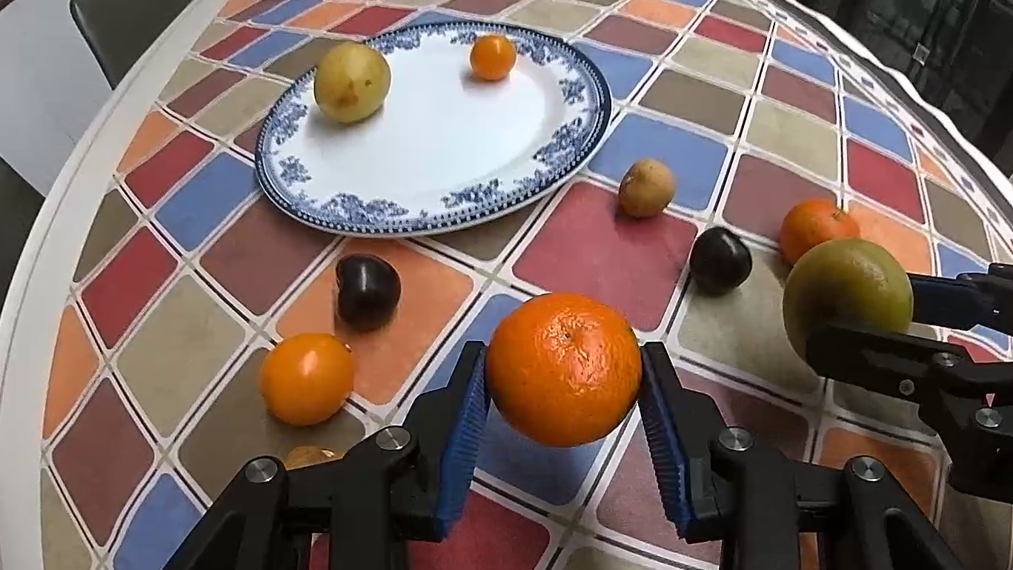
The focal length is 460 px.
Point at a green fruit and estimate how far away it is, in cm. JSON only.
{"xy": [847, 298], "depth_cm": 12.4}
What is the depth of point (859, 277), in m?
0.122
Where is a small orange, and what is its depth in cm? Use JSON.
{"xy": [493, 57], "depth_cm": 27.2}
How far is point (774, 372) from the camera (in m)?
0.168
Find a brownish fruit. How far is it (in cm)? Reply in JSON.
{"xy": [645, 189], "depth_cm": 20.4}
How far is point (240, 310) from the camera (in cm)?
16.9
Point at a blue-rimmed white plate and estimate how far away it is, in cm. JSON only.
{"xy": [450, 172], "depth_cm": 22.7}
